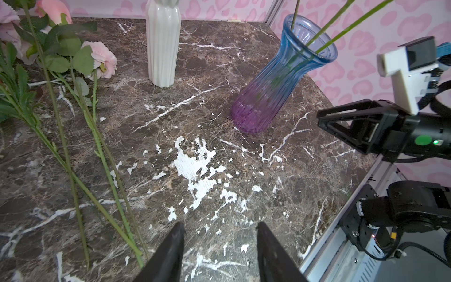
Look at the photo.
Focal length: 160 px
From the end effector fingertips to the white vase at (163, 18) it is 30.0 centimetres.
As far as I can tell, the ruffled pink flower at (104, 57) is 32.0 centimetres from the camera.
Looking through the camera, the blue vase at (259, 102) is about 33.8 centimetres away.
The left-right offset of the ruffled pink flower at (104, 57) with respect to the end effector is 23.5 centimetres left.
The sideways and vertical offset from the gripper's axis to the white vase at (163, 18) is 9.2 centimetres left and 13.8 centimetres up.
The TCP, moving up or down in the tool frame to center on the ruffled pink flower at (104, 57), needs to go 8.5 centimetres up.
